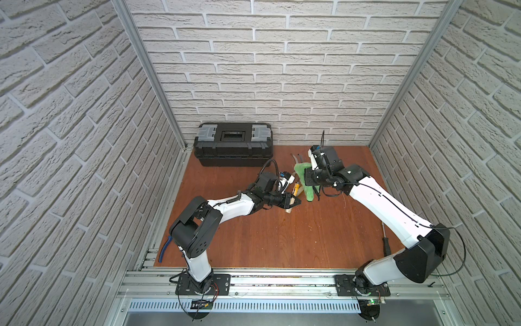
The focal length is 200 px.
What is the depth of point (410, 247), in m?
0.441
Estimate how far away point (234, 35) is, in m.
0.797
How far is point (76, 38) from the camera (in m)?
0.552
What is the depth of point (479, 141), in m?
0.622
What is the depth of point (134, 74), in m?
0.807
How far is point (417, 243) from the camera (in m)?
0.422
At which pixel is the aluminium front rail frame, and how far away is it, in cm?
(251, 290), 74.5 cm
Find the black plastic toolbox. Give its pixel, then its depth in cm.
(216, 144), 99.6 cm
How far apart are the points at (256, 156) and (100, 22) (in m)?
0.748
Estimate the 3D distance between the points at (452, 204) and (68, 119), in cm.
125.5
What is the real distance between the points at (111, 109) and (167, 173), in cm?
47.0
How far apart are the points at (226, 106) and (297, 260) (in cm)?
83.1
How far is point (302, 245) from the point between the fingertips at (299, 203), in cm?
18.7
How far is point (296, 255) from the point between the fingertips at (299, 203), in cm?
22.2
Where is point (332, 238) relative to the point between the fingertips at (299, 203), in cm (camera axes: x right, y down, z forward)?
15.1, 16.5, 3.4
